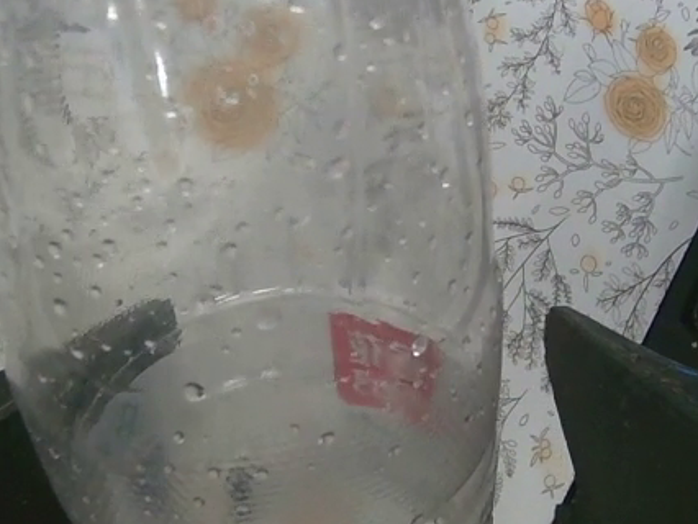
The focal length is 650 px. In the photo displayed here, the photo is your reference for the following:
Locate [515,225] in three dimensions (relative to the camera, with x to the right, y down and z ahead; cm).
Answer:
(8.3, -1.8, 32.0)

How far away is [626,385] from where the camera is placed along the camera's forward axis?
10.1cm

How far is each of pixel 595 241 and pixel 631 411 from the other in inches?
9.71

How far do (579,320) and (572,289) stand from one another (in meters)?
0.202

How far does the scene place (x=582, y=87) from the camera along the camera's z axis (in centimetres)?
34.2

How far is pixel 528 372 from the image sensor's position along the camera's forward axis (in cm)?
30.8

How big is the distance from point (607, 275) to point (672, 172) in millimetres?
75

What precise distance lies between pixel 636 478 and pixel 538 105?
269 millimetres

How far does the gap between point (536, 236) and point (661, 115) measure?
10.9 centimetres

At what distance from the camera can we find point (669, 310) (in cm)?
33.2

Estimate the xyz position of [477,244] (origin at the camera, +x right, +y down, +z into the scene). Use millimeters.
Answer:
(63, -8, 312)

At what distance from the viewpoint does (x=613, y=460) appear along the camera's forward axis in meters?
0.106

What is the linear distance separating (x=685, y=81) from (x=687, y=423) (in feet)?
1.110

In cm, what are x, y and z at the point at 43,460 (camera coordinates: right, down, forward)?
(-4.4, 2.8, 9.3)

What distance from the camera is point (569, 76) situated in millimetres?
341

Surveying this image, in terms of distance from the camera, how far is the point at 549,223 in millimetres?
324

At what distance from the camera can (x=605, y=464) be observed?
110 mm

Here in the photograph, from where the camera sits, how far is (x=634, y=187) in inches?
13.36
